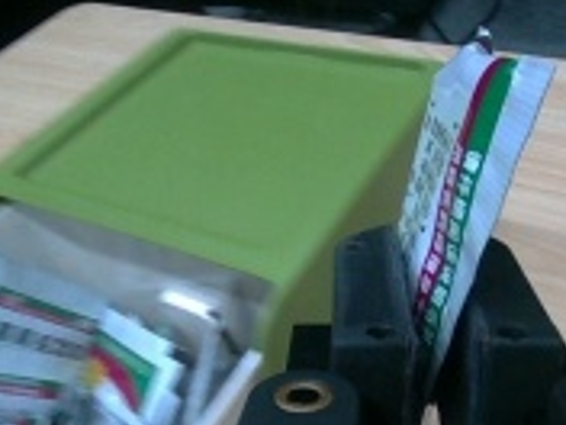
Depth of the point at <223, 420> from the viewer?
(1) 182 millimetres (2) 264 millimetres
1
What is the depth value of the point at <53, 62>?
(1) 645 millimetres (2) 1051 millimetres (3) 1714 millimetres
1
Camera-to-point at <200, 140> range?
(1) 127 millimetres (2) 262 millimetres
2
